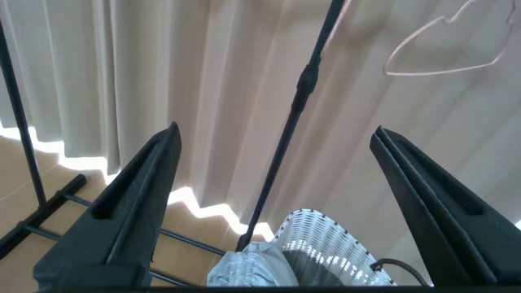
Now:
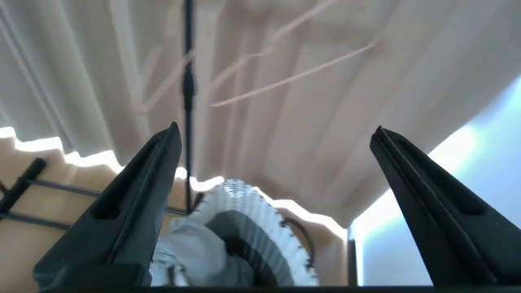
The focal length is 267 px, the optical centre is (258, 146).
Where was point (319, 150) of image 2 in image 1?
[386, 192]
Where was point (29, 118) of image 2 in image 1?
[86, 130]
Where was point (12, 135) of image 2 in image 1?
[59, 150]
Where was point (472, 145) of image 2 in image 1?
out of view
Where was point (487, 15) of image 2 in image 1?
out of view
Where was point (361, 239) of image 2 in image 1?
out of view
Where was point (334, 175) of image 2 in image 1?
[398, 224]
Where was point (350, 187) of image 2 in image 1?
hidden
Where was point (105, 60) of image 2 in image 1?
[189, 72]
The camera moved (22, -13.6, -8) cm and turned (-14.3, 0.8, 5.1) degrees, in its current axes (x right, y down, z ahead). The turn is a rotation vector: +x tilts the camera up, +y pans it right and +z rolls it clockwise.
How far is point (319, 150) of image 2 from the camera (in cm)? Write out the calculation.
Same point in image 1: (386, 192)
Lens distortion: small
With the camera's turn undone = (386, 192) rotated by (14.3, -0.8, -5.1) degrees = (381, 114)
Shift in x = 381 − 319 = 62 px
Pixels from centre = 381 − 258 = 123 px
Depth = (focal length × move right − pixels from centre × move ahead) / shift = (267 × 22 − 123 × (-8)) / 62 = (5874 − (-984)) / 62 = 6858 / 62 = 110.6 cm
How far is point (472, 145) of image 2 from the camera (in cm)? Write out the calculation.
Same point in image 1: out of view, so can't triangulate
Estimated depth ≈ 76.1 cm
